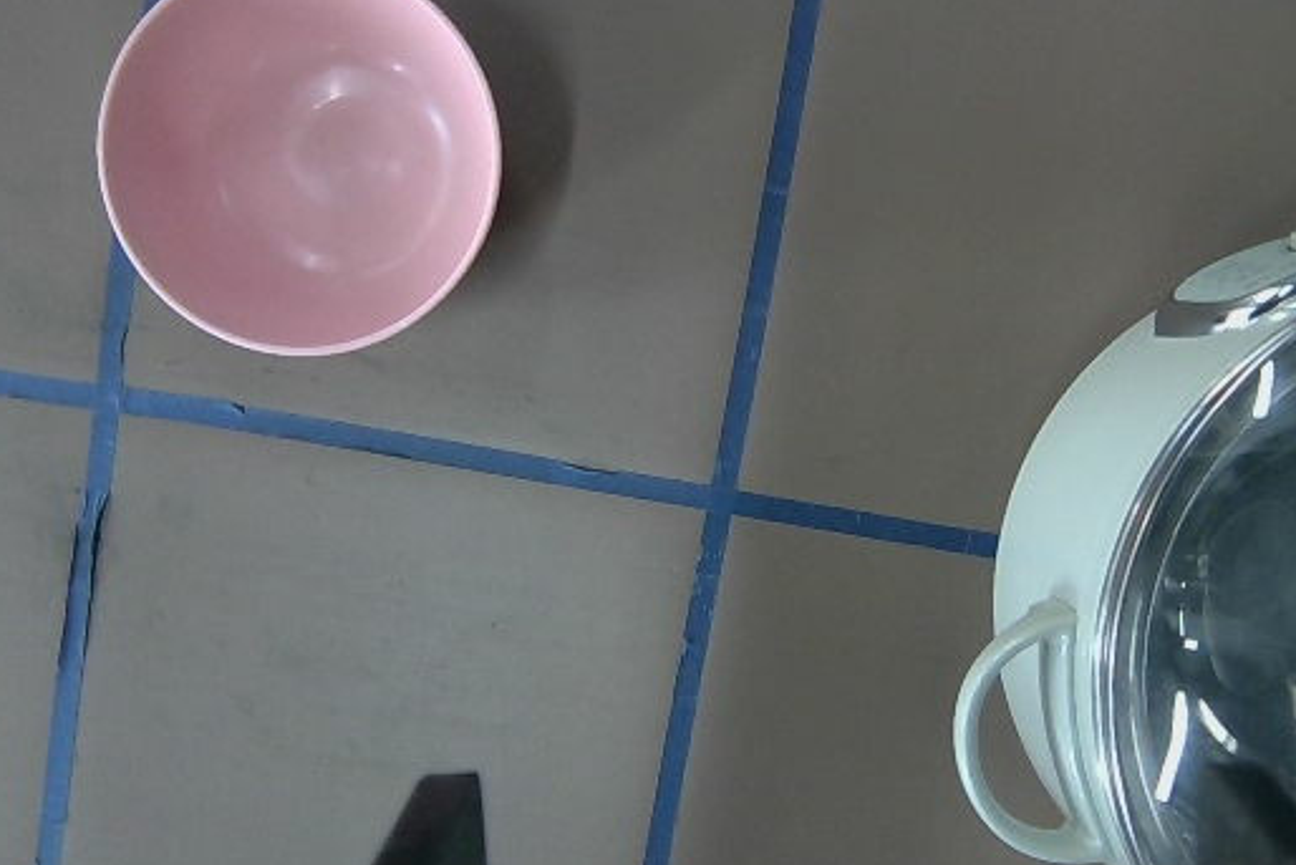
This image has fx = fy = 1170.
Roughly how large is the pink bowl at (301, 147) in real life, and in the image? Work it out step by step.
True size ≈ 13.4 cm
Edge pixels: (153, 8), (442, 297)
Apparent size = √((442 − 153)² + (297 − 8)²) = 409 px
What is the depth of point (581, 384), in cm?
45.3
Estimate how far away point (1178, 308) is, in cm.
39.9
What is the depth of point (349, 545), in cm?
45.7
